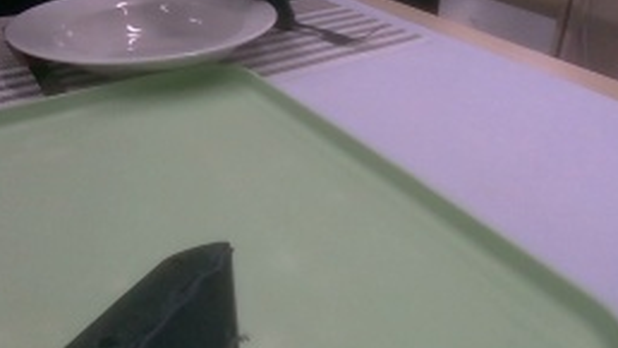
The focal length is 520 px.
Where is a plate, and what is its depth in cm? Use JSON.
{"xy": [142, 22], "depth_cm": 49.1}
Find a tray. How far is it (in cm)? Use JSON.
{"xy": [116, 188], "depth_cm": 30.5}
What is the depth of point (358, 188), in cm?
31.7
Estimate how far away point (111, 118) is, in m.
0.365
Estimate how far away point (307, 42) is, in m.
0.507
